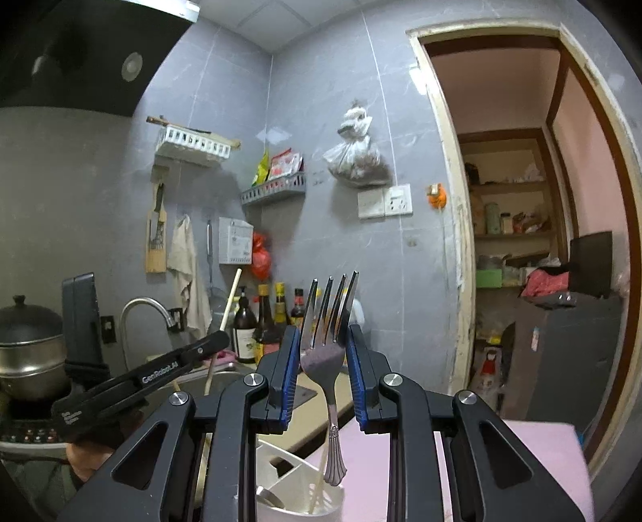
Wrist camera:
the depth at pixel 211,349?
roughly 198 millimetres

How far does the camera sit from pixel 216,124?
roughly 835 millimetres

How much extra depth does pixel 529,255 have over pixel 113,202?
roughly 807 millimetres

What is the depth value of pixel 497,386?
roughly 1148 millimetres

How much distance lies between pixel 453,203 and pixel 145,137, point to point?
roughly 986 millimetres

